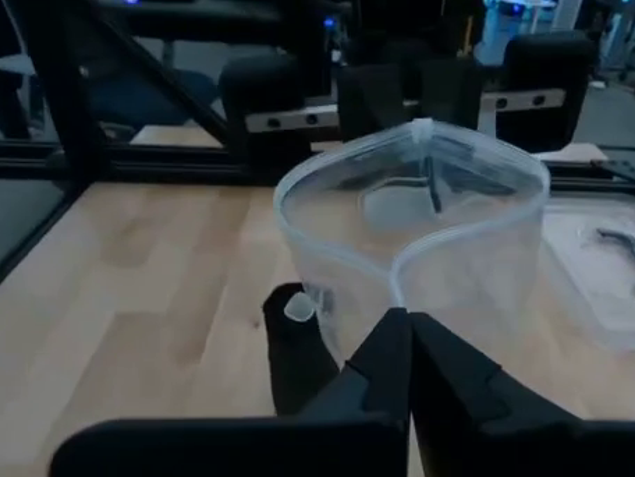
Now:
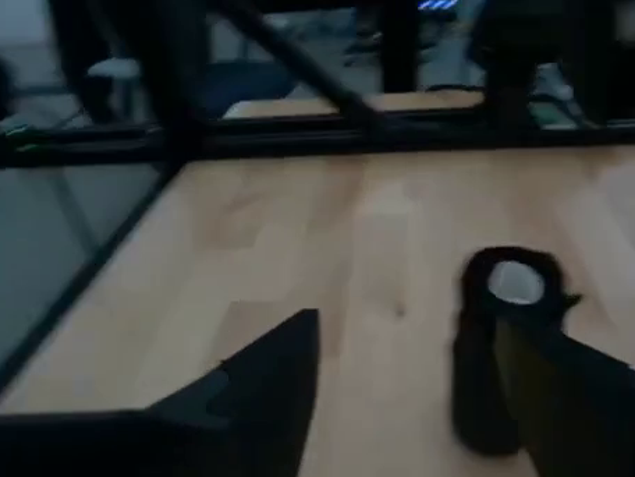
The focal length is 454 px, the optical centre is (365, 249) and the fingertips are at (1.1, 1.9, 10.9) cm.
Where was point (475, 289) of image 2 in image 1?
[272, 312]
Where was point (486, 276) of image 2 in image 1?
[285, 302]
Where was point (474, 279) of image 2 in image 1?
[269, 306]
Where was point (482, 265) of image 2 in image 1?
[283, 295]
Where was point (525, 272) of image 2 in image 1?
[307, 300]
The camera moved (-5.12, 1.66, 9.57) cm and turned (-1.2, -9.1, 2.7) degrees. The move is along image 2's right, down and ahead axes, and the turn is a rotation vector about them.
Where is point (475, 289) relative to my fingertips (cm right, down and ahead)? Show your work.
Match in image 1: (272, 312)
Lens distortion: small
Without the rotation = (272, 312) rotated by (1.2, 9.1, -2.7) degrees = (348, 304)
Parallax in x = 348 - 475 = -127 px
Pixels from centre = 348 - 365 = -17 px
Depth = (focal length · move right - pixels from centre · move ahead) / parallax = (454 · (-5.12) - (-17) · 9.57) / (-127) = (-2324.48 - (-162.69)) / (-127) = -2161.79 / (-127) = 17.0 cm
Right of the camera = (x - centre x) · depth / focal length = (475 - 365) · 17.0 / 454 = 4.1 cm
Down from the camera = (y - centre y) · depth / focal length = (289 - 249) · 17.0 / 454 = 1.5 cm
From the fingertips = (right, down, depth) - fingertips = (4.1, 1.5, 17.0) - (1.1, 1.9, 10.9) = (3.0, -0.4, 6.1) cm
Between the fingers? no
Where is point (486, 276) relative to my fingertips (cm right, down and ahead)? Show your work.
Match in image 1: (285, 302)
Lens distortion: small
Without the rotation = (285, 302) rotated by (1.2, 9.1, -2.7) degrees = (360, 294)
Parallax in x = 360 - 486 = -126 px
Pixels from centre = 360 - 365 = -5 px
Depth = (focal length · move right - pixels from centre · move ahead) / parallax = (454 · (-5.12) - (-5) · 9.57) / (-126) = (-2324.48 - (-47.85)) / (-126) = -2276.63 / (-126) = 18.1 cm
Right of the camera = (x - centre x) · depth / focal length = (486 - 365) · 18.1 / 454 = 4.8 cm
Down from the camera = (y - centre y) · depth / focal length = (276 - 249) · 18.1 / 454 = 1.1 cm
From the fingertips = (right, down, depth) - fingertips = (4.8, 1.1, 18.1) - (1.1, 1.9, 10.9) = (3.7, -0.8, 7.2) cm
Between the fingers? no
